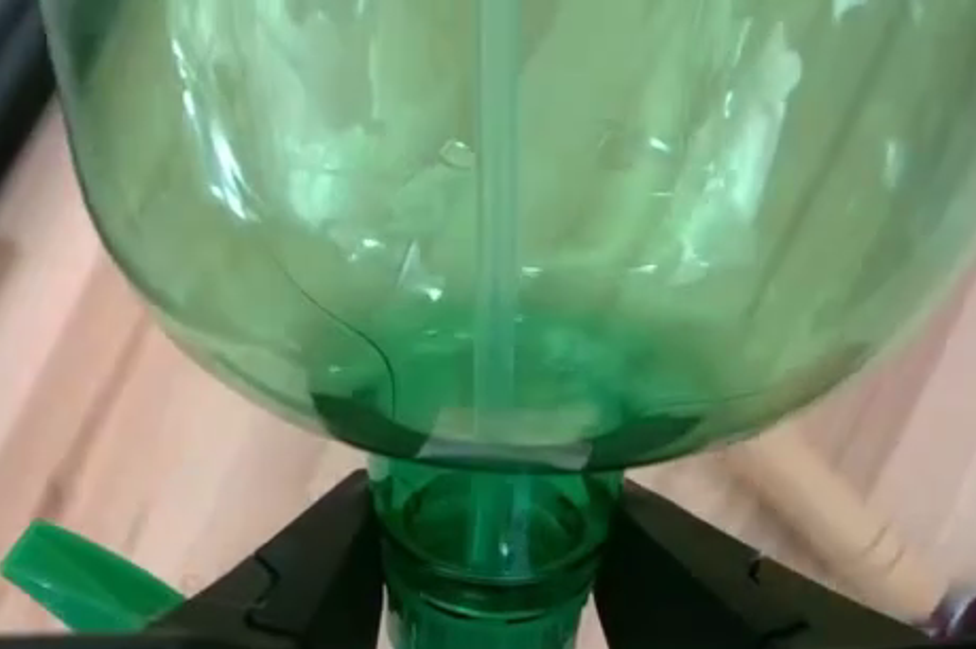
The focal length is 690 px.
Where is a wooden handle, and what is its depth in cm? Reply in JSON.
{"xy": [851, 537], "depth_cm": 17.2}
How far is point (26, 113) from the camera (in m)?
0.215
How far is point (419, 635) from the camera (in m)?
0.092
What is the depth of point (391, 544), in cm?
8.9
